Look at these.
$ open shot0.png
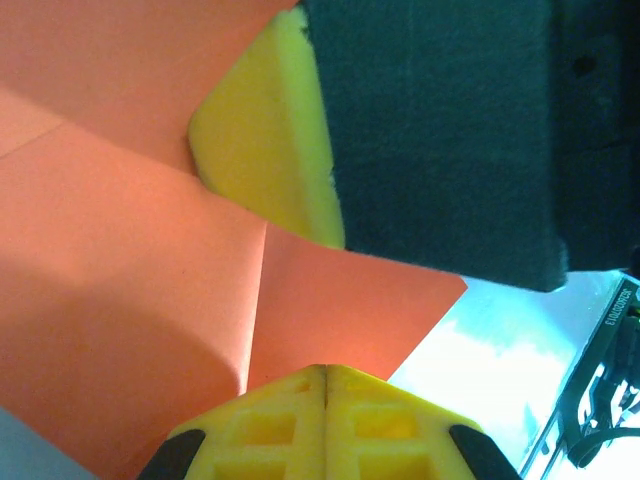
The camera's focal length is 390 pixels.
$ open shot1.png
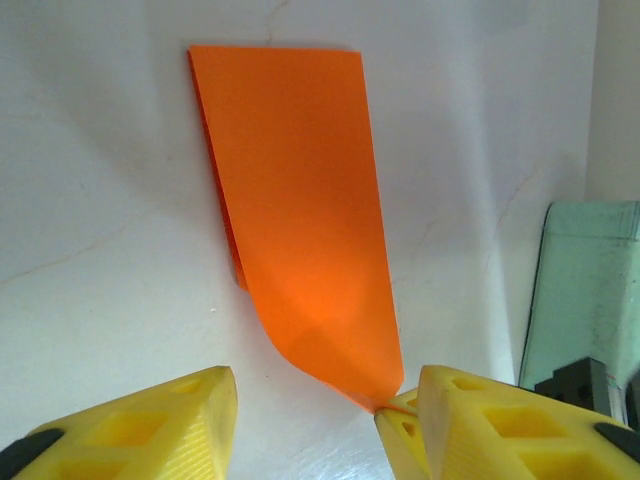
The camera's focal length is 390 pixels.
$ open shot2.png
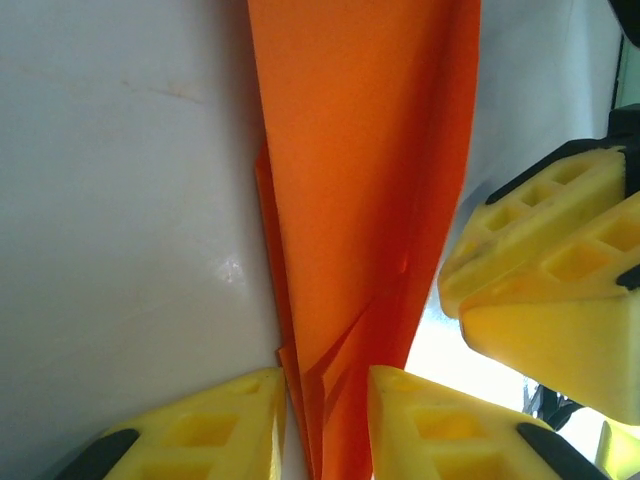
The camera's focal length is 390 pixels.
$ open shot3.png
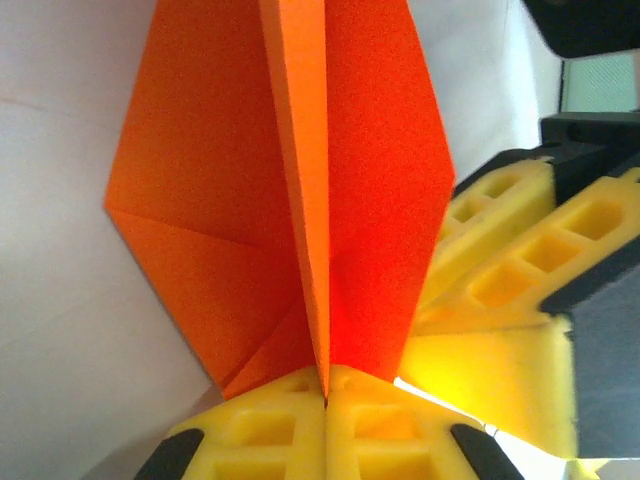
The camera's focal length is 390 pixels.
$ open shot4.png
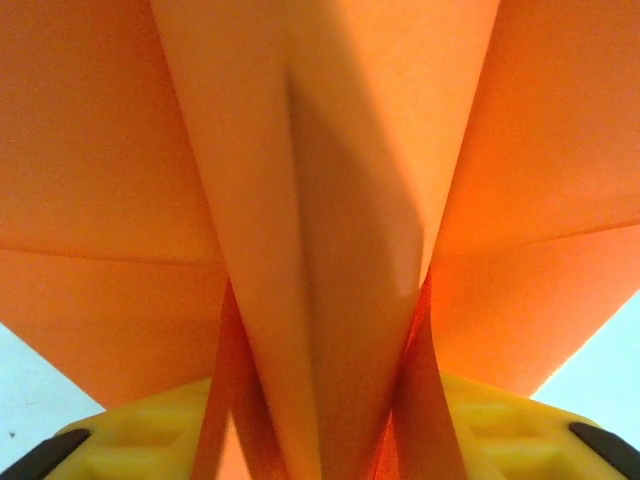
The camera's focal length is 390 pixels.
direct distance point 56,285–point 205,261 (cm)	3.2
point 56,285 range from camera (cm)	8.3
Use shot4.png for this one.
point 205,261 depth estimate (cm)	8.5
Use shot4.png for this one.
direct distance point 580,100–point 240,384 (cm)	8.4
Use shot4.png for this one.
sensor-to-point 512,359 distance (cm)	9.2
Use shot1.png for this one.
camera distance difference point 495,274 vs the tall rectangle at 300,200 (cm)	16.7
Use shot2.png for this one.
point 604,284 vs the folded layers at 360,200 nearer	point 604,284
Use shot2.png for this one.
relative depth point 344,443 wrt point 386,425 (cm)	4.2
